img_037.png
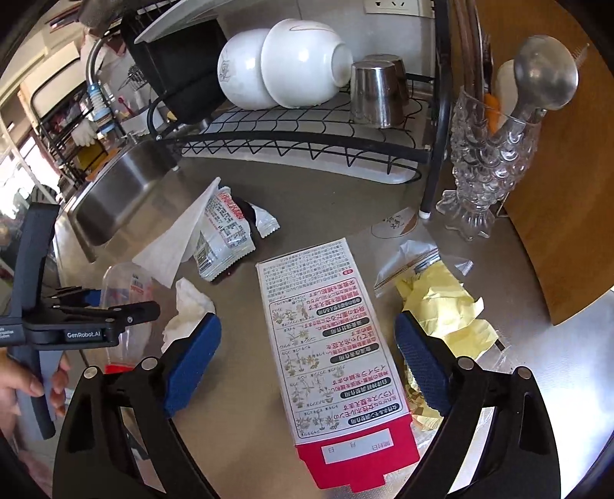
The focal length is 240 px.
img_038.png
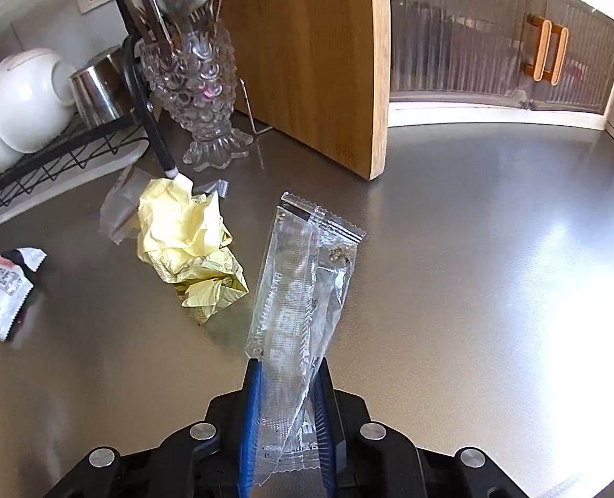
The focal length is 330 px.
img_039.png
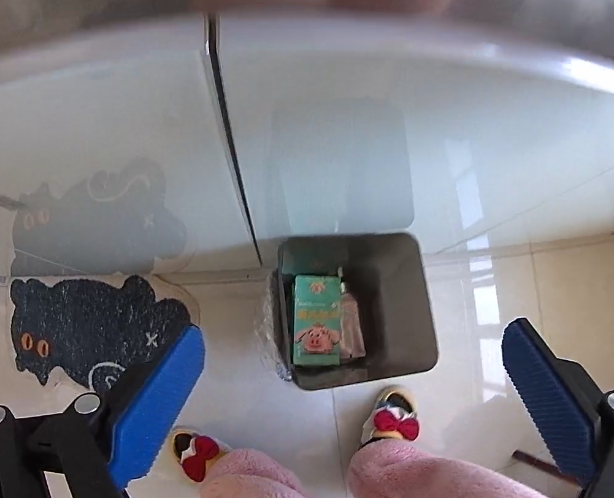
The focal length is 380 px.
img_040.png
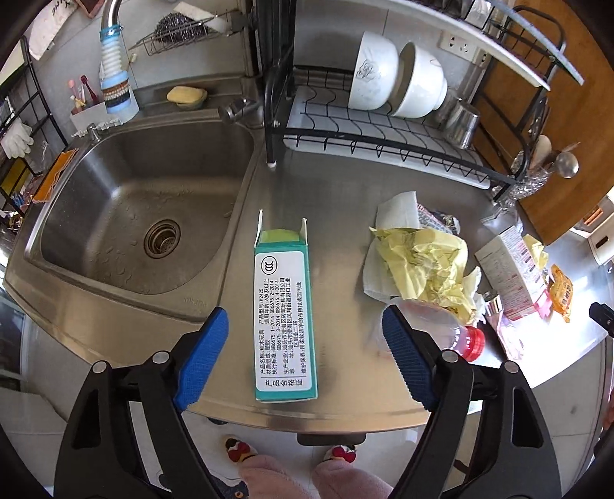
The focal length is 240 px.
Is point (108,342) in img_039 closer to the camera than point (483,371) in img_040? no
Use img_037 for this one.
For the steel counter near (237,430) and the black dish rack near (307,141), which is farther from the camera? the black dish rack
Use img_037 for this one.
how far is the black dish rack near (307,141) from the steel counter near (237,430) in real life 0.247 metres
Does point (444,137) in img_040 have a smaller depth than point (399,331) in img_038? no
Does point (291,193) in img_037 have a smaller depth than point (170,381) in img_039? no
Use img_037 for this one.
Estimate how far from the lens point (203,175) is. 0.332 metres
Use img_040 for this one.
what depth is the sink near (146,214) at 0.551 metres
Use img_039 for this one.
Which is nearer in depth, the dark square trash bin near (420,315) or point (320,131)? point (320,131)
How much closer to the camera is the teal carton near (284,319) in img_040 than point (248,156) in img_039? 0.084 metres
